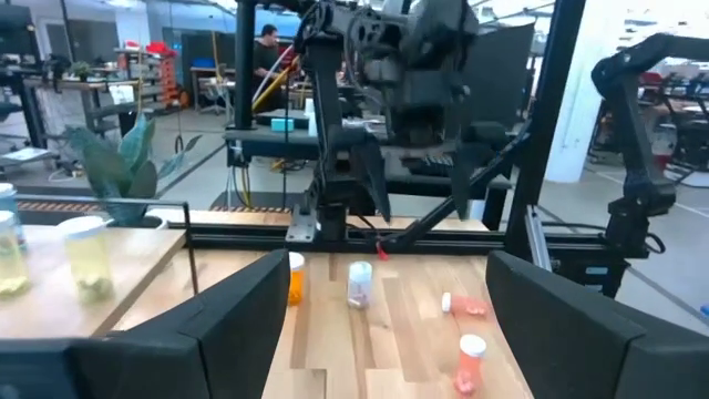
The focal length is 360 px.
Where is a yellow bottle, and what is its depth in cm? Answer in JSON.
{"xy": [82, 228], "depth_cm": 24.9}
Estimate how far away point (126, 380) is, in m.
0.042
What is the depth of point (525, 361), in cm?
8.6
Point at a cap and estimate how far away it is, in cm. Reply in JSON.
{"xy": [447, 294], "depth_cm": 53.8}
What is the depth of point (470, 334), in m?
0.477
